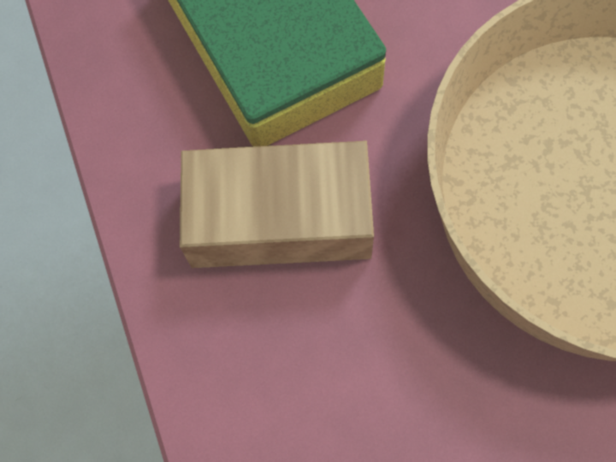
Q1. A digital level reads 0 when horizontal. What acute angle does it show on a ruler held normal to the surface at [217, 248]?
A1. 1°.

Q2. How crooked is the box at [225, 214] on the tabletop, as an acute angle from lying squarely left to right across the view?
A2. 2°.

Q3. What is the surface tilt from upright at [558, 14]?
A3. 12°.

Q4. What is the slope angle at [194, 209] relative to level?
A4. 0°.

